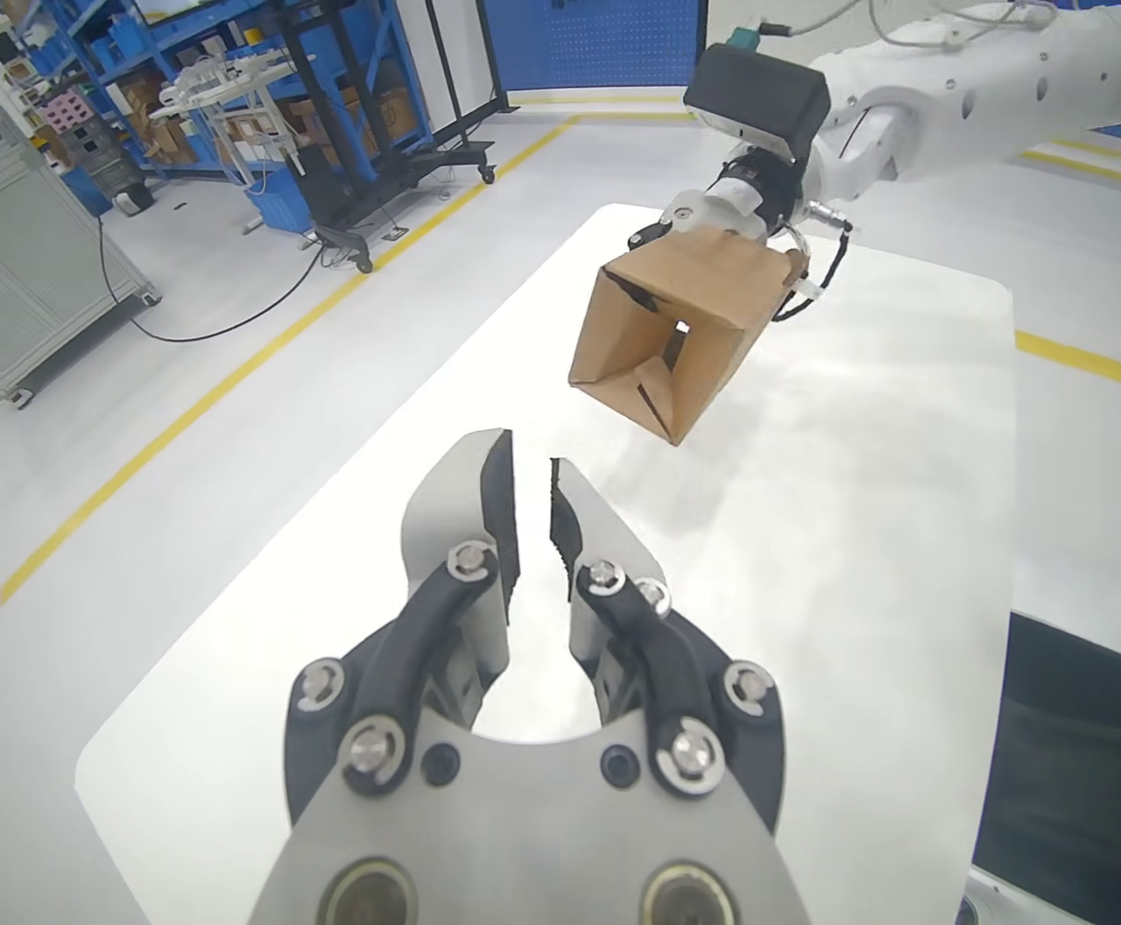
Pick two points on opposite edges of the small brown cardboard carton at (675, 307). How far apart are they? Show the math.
Real span ~ 13.7 cm
Endpoints: (609, 405), (727, 231)
Span in the image = sqrt((727 - 609)**2 + (405 - 231)**2) = 210 px
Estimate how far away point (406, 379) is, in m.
1.507
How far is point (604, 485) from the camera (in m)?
0.410
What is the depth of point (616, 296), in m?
0.234
